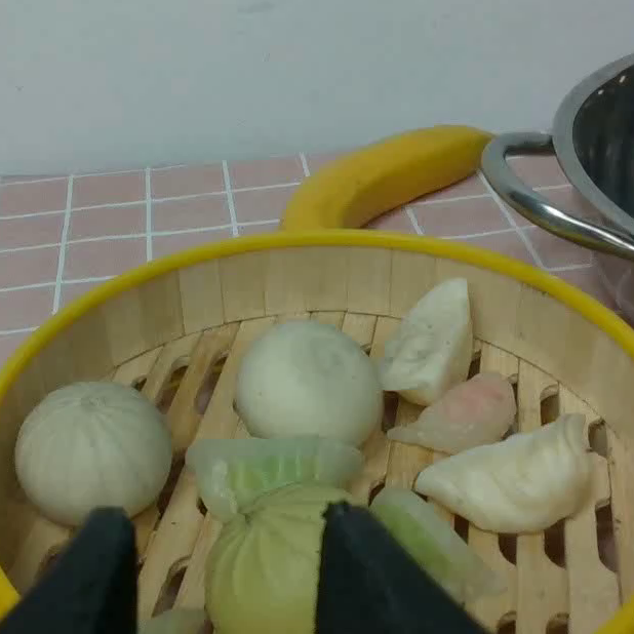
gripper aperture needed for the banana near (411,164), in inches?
My estimate is 1.4 in.
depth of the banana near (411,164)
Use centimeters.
Roughly 48.5 cm.
